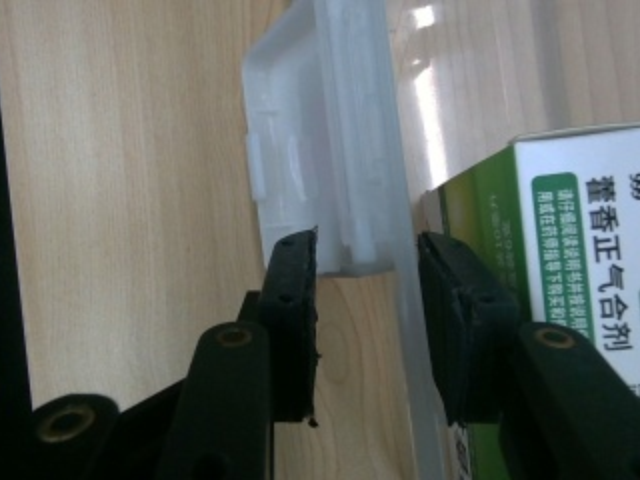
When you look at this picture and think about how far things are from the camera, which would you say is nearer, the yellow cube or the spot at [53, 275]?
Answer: I can't see the yellow cube here.
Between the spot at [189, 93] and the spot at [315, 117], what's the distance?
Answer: 8.7 cm
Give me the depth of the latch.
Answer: 12.6 cm
